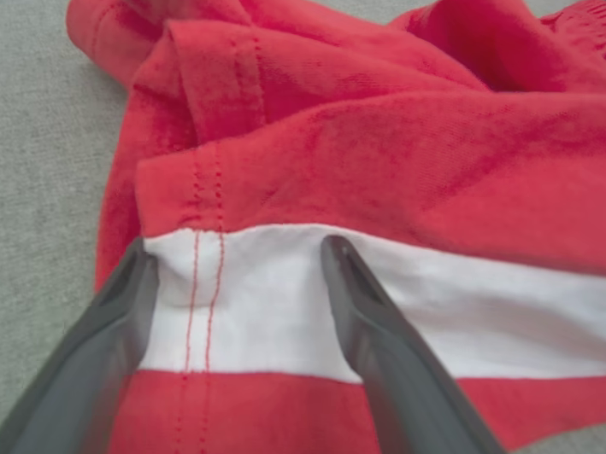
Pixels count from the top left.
(1) Where along the depth axis is pixel x=203, y=157, counting from the camera?
A) 3.2 cm
B) 17.5 cm
C) 10.0 cm
D) 5.7 cm
Solution: C
(2) depth of pixel x=382, y=382
A) 77.1 cm
B) 16.2 cm
C) 35.3 cm
D) 7.4 cm
Solution: D
(3) In the actual world, pixel x=345, y=437 is how far from pixel x=470, y=194?
A) 3.7 cm
B) 12.1 cm
C) 6.7 cm
Solution: C
